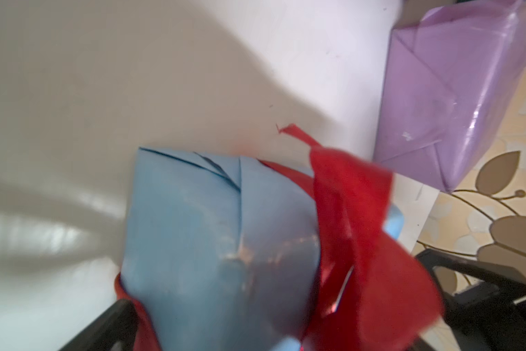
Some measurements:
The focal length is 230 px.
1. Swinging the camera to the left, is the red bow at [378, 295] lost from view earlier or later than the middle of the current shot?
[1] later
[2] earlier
[2]
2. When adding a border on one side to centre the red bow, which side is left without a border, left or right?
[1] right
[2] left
[2]
